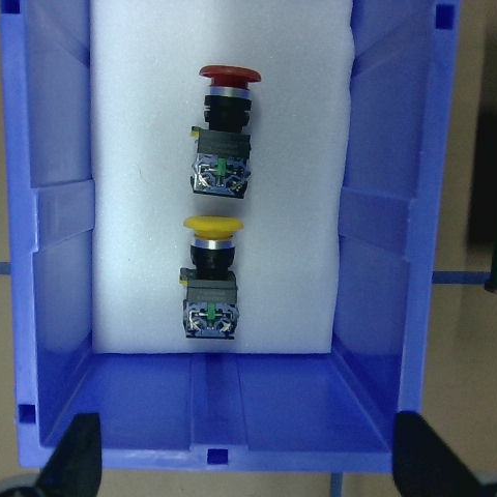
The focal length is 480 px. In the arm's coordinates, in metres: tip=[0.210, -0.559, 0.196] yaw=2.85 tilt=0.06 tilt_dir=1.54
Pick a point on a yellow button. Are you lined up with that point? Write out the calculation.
Yellow button: pixel (211, 280)
Going straight down, the gripper lands at: (229, 301)
Offset right in the image ≈ -0.011 m
Offset up in the image ≈ 0.013 m
Image right, in the arm's axes = (cos(yaw), sin(yaw)) = (cos(2.85), sin(2.85)) = (-0.958, 0.287)
Image up, in the arm's axes = (-sin(yaw), cos(yaw)) = (-0.287, -0.958)
Move = offset right × image right + offset up × image up = -0.011 × (-0.958, 0.287) + 0.013 × (-0.287, -0.958) = (0.007, -0.016) m
New position = tip + move = (0.210, -0.559) + (0.007, -0.016) = (0.217, -0.575) m
Distance to move = √(0.007² + (-0.016)²) = 0.017 m
Lined up (within 0.02 m)? 0.017 < 0.02, so yes
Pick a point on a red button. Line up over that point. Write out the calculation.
Red button: pixel (222, 130)
Going straight down, the gripper lands at: (229, 301)
Offset right in the image ≈ -0.004 m
Offset up in the image ≈ 0.107 m
Image right, in the arm's axes = (cos(yaw), sin(yaw)) = (cos(2.85), sin(2.85)) = (-0.958, 0.287)
Image up, in the arm's axes = (-sin(yaw), cos(yaw)) = (-0.287, -0.958)
Move = offset right × image right + offset up × image up = -0.004 × (-0.958, 0.287) + 0.107 × (-0.287, -0.958) = (-0.027, -0.104) m
New position = tip + move = (0.210, -0.559) + (-0.027, -0.104) = (0.183, -0.663) m
Distance to move = √((-0.027)² + (-0.104)²) = 0.107 m
Lined up before moving (within 0.02 m)? 0.107 ≥ 0.02, so no
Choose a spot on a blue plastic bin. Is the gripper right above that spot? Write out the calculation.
Blue plastic bin: pixel (51, 208)
Going straight down, the gripper lands at: (229, 301)
Offset right in the image ≈ -0.096 m
Offset up in the image ≈ 0.064 m
Image right, in the arm's axes = (cos(yaw), sin(yaw)) = (cos(2.85), sin(2.85)) = (-0.958, 0.287)
Image up, in the arm's axes = (-sin(yaw), cos(yaw)) = (-0.287, -0.958)
Move = offset right × image right + offset up × image up = -0.096 × (-0.958, 0.287) + 0.064 × (-0.287, -0.958) = (0.074, -0.089) m
New position = tip + move = (0.210, -0.559) + (0.074, -0.089) = (0.284, -0.648) m
Distance to move = √(0.074² + (-0.089)²) = 0.116 m
Lined up (within 0.02 m)? 0.116 ≥ 0.02, so no
